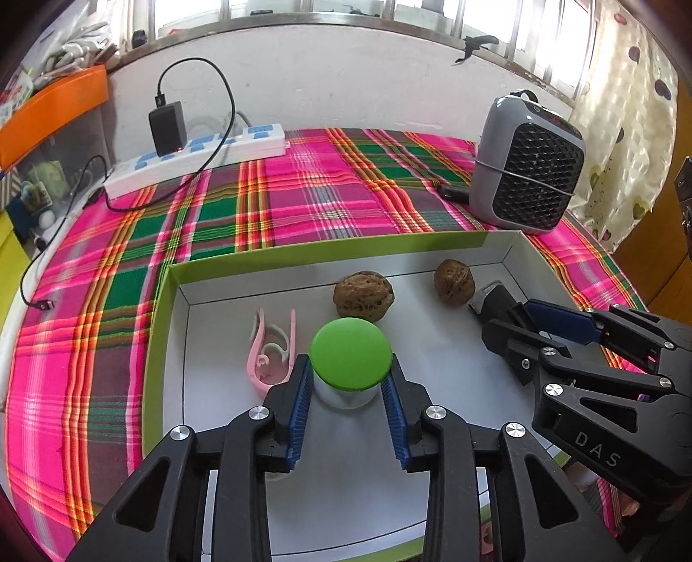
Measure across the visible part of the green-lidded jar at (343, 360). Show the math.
Physical span ~ 3.1 cm
Edge pixels: (312, 343), (381, 380)
Span in the image = sqrt((381 - 312)**2 + (380 - 343)**2) = 78 px
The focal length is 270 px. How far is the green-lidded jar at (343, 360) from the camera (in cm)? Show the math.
Depth = focal length * physical span / span in the image = 270 * 3.1 / 78 = 10.7 cm
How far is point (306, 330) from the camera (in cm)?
14.3
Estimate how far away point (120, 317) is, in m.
0.134
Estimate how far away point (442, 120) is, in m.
0.424
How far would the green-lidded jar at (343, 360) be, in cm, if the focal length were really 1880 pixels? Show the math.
Depth = focal length * physical span / span in the image = 1880 * 3.1 / 78 = 74.7 cm
